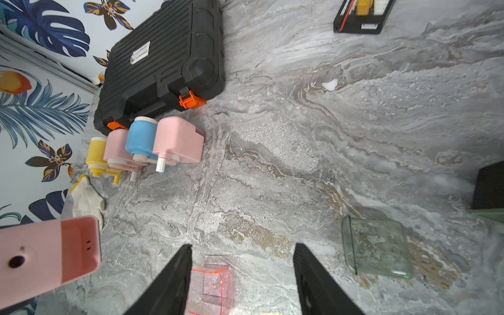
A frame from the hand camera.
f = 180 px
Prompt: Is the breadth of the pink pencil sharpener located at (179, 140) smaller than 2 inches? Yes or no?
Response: No.

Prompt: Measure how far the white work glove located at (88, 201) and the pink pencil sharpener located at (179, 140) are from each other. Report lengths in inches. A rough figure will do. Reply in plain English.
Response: Around 16 inches, point to point.

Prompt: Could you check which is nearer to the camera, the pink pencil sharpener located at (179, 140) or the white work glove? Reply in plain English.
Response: The pink pencil sharpener is nearer.

